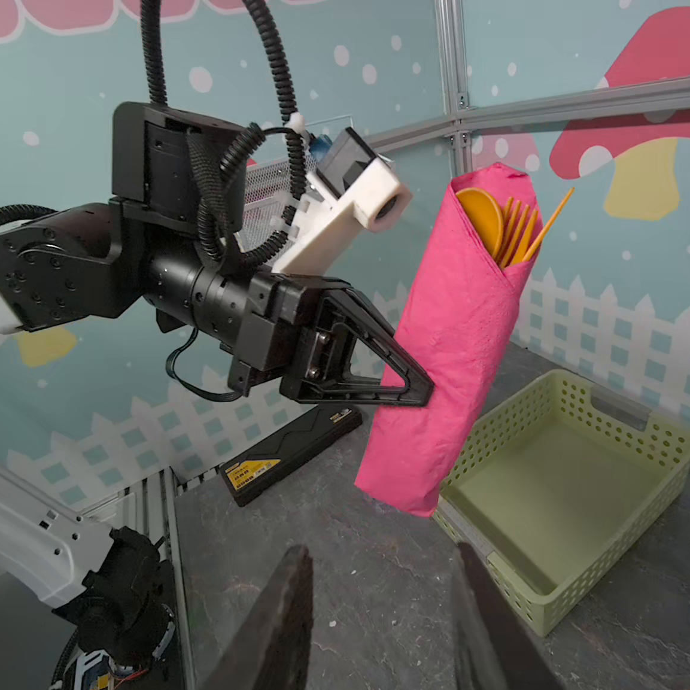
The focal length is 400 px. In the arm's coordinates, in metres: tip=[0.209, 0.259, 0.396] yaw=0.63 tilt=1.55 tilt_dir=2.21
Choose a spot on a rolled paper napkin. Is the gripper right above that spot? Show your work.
Rolled paper napkin: pixel (450, 348)
Where the gripper would land: below the image
Offset right in the image ≈ 0.036 m
Offset up in the image ≈ 0.133 m
Image right, in the arm's axes = (cos(yaw), sin(yaw)) = (cos(0.63), sin(0.63)) = (0.808, 0.589)
Image up, in the arm's axes = (-sin(yaw), cos(yaw)) = (-0.589, 0.808)
Move = offset right · image right + offset up · image up = 0.036 · (0.808, 0.589) + 0.133 · (-0.589, 0.808) = (-0.049, 0.129) m
Goal = tip + move = (0.209, 0.259) + (-0.049, 0.129) = (0.160, 0.388) m
Distance to move = √((-0.049)² + 0.129²) = 0.138 m
Lined up (within 0.02 m)? 0.138 ≥ 0.02, so no
